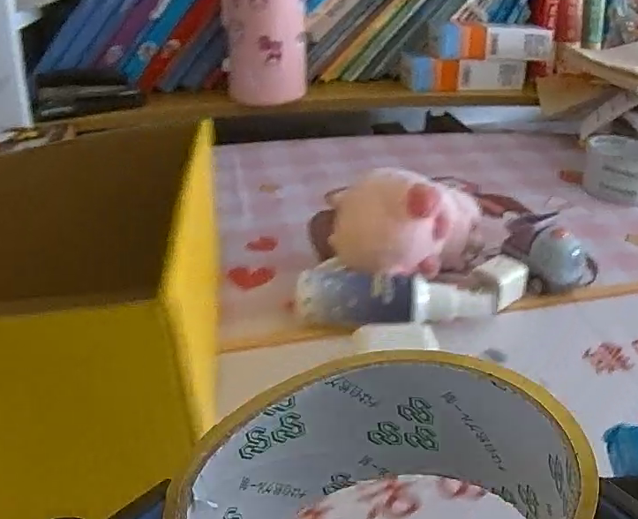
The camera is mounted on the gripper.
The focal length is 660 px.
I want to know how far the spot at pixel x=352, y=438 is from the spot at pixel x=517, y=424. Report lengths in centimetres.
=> About 4 cm.
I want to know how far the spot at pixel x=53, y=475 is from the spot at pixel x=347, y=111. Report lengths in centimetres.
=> About 60 cm.
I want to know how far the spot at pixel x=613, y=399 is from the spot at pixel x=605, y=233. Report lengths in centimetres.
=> About 22 cm.
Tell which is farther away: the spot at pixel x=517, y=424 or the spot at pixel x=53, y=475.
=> I'd go with the spot at pixel x=53, y=475.
